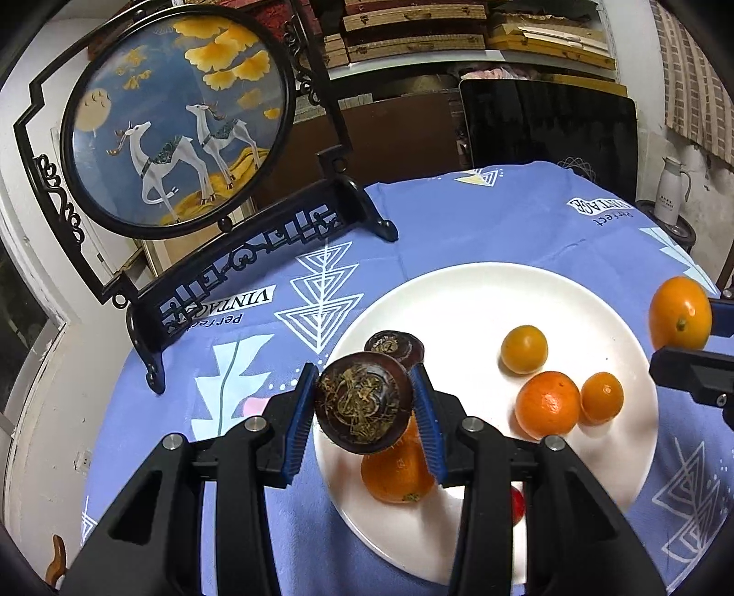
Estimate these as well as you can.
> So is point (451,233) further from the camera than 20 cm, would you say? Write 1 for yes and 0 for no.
1
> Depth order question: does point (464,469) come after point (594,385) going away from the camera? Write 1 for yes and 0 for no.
0
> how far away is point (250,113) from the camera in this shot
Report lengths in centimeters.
roughly 26.3 cm
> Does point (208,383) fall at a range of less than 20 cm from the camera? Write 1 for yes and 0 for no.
0
